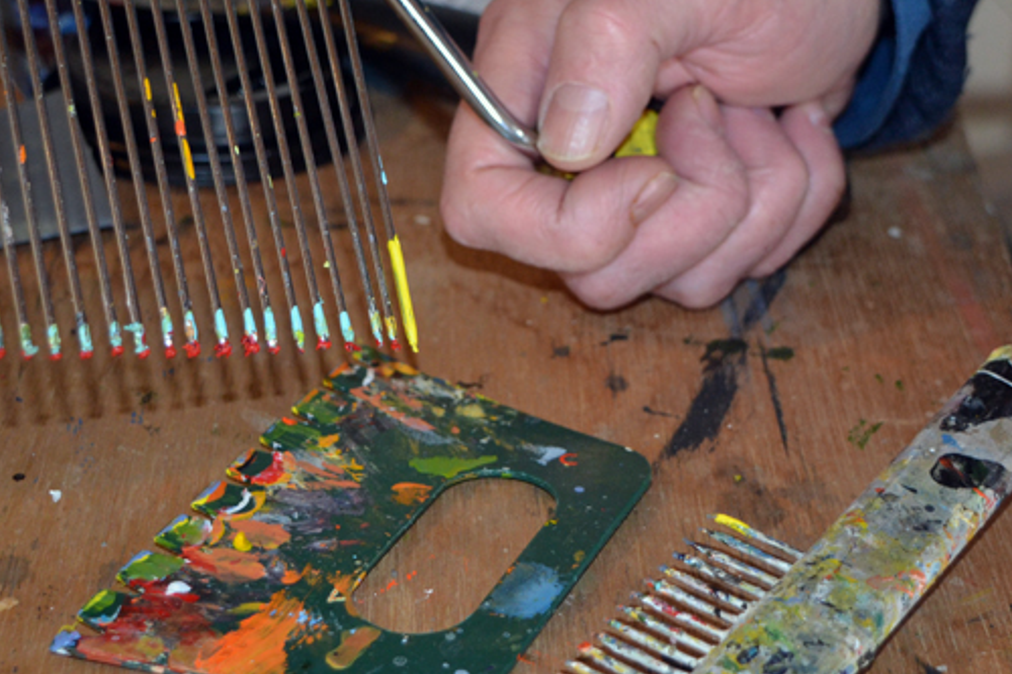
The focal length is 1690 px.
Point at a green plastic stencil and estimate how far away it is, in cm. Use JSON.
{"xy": [341, 529], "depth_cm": 45.6}
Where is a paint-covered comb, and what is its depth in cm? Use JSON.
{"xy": [768, 640], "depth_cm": 40.3}
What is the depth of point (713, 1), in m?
0.539
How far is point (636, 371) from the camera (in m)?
0.522
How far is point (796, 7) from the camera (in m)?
0.557
